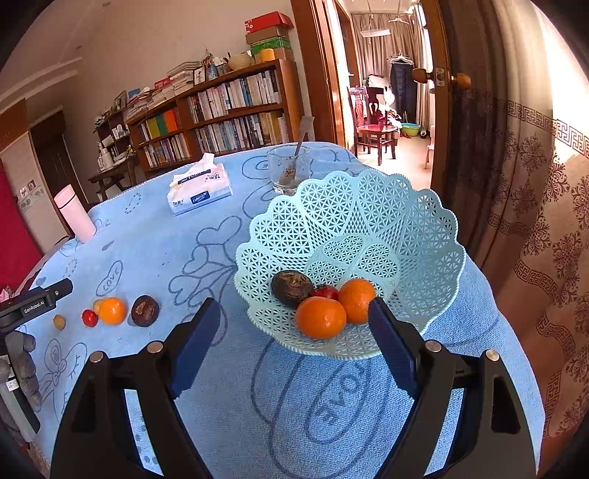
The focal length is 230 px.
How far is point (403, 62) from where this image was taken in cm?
288.4

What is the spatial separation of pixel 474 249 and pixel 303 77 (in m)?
1.33

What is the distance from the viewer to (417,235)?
21.5cm

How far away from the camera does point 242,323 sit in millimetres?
210

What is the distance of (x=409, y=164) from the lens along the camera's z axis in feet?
7.80

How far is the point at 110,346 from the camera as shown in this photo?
19.5 cm

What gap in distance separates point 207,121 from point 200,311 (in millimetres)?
1581

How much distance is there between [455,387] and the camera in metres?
0.05

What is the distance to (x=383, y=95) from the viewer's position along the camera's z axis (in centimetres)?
229.2

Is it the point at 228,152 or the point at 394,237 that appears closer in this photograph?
the point at 394,237

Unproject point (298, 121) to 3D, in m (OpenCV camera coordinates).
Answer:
(0.039, -0.686, 1.174)

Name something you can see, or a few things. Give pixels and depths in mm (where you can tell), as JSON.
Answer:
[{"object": "red fruit", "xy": [327, 293]}, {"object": "dark passion fruit", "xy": [293, 287], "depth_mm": 203}, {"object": "curtain", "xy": [532, 220]}, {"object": "pale green lattice basket", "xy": [423, 236], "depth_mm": 208}]

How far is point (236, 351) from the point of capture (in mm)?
188

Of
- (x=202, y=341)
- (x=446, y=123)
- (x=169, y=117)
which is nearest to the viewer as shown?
(x=202, y=341)

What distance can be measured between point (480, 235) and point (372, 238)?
0.93 m

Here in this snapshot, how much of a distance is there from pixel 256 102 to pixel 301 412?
1411 millimetres

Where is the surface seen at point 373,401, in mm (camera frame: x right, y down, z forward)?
(62, 121, 132)

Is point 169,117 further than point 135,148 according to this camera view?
No
